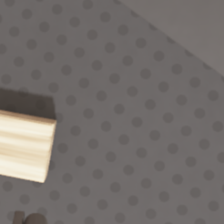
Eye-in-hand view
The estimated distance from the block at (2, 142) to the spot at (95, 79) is 65 mm.
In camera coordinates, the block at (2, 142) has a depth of 303 mm.
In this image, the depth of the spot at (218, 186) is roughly 331 mm.
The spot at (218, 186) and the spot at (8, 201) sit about 123 mm from each other.
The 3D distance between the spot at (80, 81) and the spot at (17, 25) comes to 50 mm.
